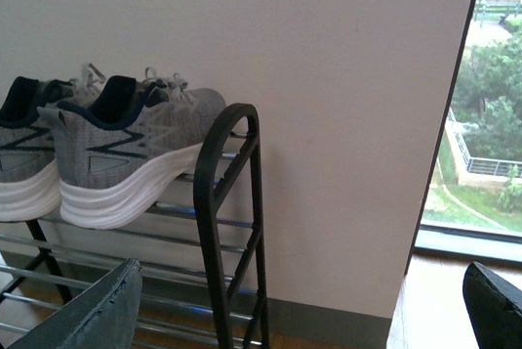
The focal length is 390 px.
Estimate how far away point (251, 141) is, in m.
0.492
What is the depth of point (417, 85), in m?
0.504
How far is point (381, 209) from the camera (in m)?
0.611
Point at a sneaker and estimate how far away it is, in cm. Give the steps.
Location: (125, 146)
Edge pixels: (126, 77), (152, 202)
Size in pixels = sqrt((152 - 126)^2 + (202 - 77)^2) = 128 px
Physical size ≈ 12.4 cm
Depth = focal length * physical size / size in pixels = 390 * 12.4 / 128 = 37.8 cm
